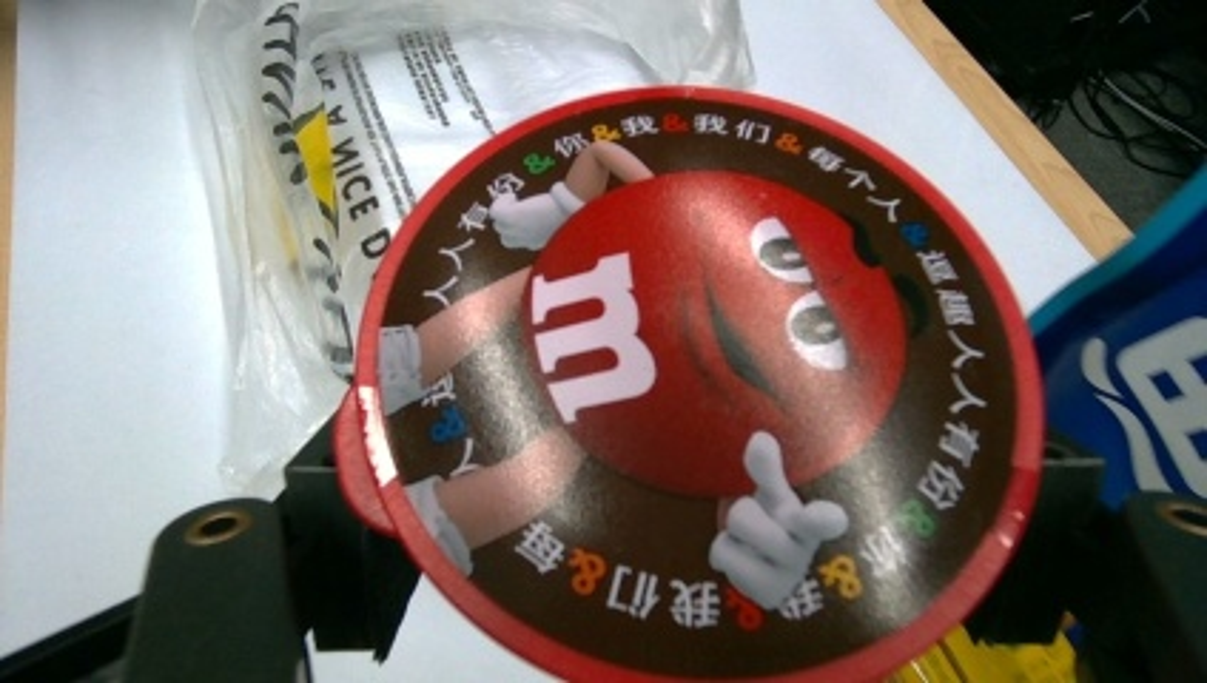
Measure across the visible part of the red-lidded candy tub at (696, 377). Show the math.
True size ≈ 5.8 cm
Edges: (354, 384), (1037, 384)
Size in pixels = 1037 - 354 = 683 px
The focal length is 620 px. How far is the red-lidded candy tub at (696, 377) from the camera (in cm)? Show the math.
Depth = focal length · true size / size in pixels = 620 · 5.8 / 683 = 5.3 cm
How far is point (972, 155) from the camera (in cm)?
36.4
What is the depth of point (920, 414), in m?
0.05
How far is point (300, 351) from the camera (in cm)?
21.1
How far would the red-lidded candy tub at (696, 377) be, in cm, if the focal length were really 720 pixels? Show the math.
Depth = focal length · true size / size in pixels = 720 · 5.8 / 683 = 6.1 cm
